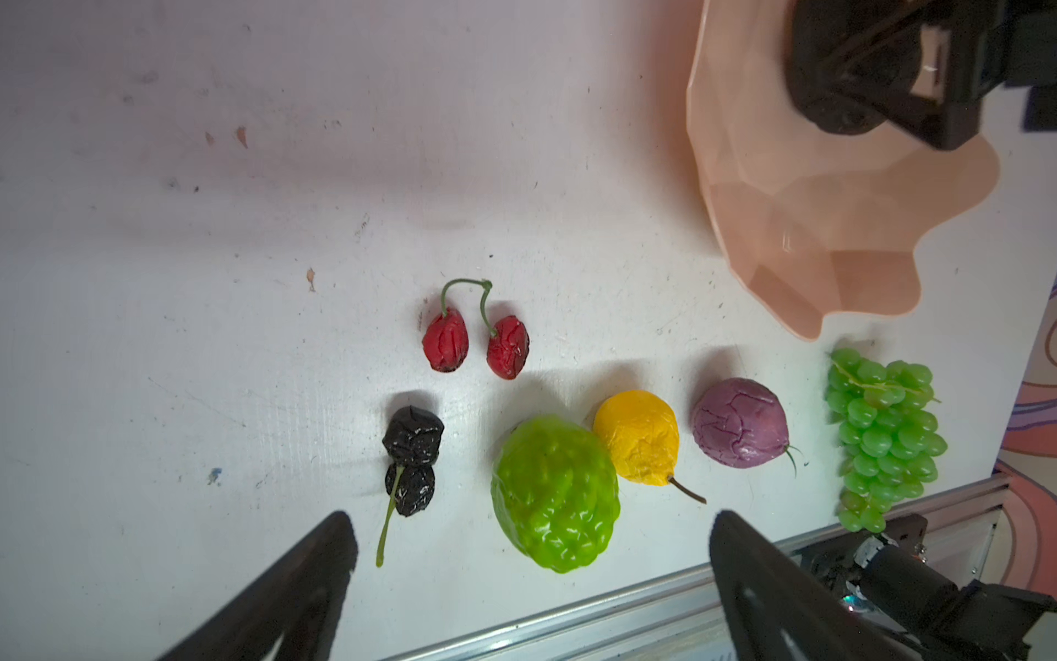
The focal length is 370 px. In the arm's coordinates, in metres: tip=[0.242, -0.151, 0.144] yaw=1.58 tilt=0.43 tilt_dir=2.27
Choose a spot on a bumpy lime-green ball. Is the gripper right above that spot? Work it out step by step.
Bumpy lime-green ball: at (555, 501)
Going straight down, the gripper lands at: (448, 372)
Gap right in the image ~ 0.043 m
Gap up in the image ~ -0.050 m
Image right, in the arm's axes = (cos(yaw), sin(yaw)) = (cos(1.58), sin(1.58)) = (-0.009, 1.000)
Image up, in the arm's axes = (-sin(yaw), cos(yaw)) = (-1.000, -0.009)
Move = gap right * image right + gap up * image up = 0.043 * (-0.009, 1.000) + (-0.050) * (-1.000, -0.009) = (0.050, 0.043) m
Target = tip + move = (0.242, -0.151) + (0.050, 0.043) = (0.292, -0.108) m
Length of the move = sqrt(0.050**2 + 0.043**2) = 0.066 m
Lined up (within 0.02 m)? 0.066 >= 0.02, so no
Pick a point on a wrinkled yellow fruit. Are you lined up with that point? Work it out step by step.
Wrinkled yellow fruit: at (636, 428)
Going straight down, the gripper lands at: (448, 372)
Gap right in the image ~ 0.105 m
Gap up in the image ~ -0.032 m
Image right, in the arm's axes = (cos(yaw), sin(yaw)) = (cos(1.58), sin(1.58)) = (-0.009, 1.000)
Image up, in the arm's axes = (-sin(yaw), cos(yaw)) = (-1.000, -0.009)
Move = gap right * image right + gap up * image up = 0.105 * (-0.009, 1.000) + (-0.032) * (-1.000, -0.009) = (0.031, 0.105) m
Target = tip + move = (0.242, -0.151) + (0.031, 0.105) = (0.273, -0.046) m
Length of the move = sqrt(0.031**2 + 0.105**2) = 0.109 m
Lined up (within 0.02 m)? 0.109 >= 0.02, so no
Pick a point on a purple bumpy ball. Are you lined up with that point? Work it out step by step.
Purple bumpy ball: at (739, 416)
Going straight down, the gripper lands at: (448, 372)
Gap right in the image ~ 0.185 m
Gap up in the image ~ -0.037 m
Image right, in the arm's axes = (cos(yaw), sin(yaw)) = (cos(1.58), sin(1.58)) = (-0.009, 1.000)
Image up, in the arm's axes = (-sin(yaw), cos(yaw)) = (-1.000, -0.009)
Move = gap right * image right + gap up * image up = 0.185 * (-0.009, 1.000) + (-0.037) * (-1.000, -0.009) = (0.035, 0.185) m
Target = tip + move = (0.242, -0.151) + (0.035, 0.185) = (0.277, 0.034) m
Length of the move = sqrt(0.035**2 + 0.185**2) = 0.188 m
Lined up (within 0.02 m)? 0.188 >= 0.02, so no
